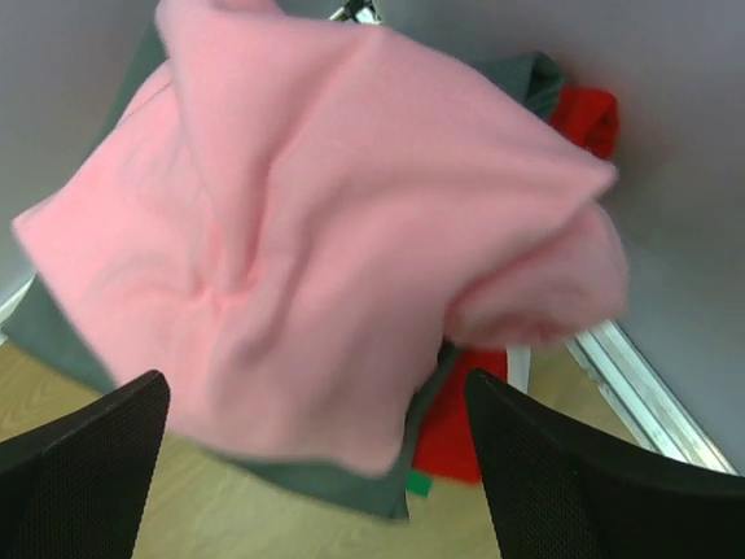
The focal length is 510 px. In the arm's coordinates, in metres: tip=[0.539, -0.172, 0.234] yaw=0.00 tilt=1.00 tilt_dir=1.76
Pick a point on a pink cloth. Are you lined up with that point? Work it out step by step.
Pink cloth: pixel (311, 191)
Spot straight below the gripper: (341, 378)
Error right in the image ≈ -0.003 m
Error up in the image ≈ 0.060 m
Image right, in the arm's axes = (cos(yaw), sin(yaw)) = (cos(0.00), sin(0.00)) = (1.000, 0.000)
Image up, in the arm's axes = (-sin(yaw), cos(yaw)) = (0.000, 1.000)
Move = error right × image right + error up × image up = -0.003 × (1.000, 0.000) + 0.060 × (0.000, 1.000) = (-0.003, 0.060) m
New position = tip + move = (0.539, -0.172) + (-0.003, 0.060) = (0.536, -0.112) m
Length of the move = √((-0.003)² + 0.060²) = 0.060 m
Lined up (within 0.02 m)? 0.060 ≥ 0.02, so no
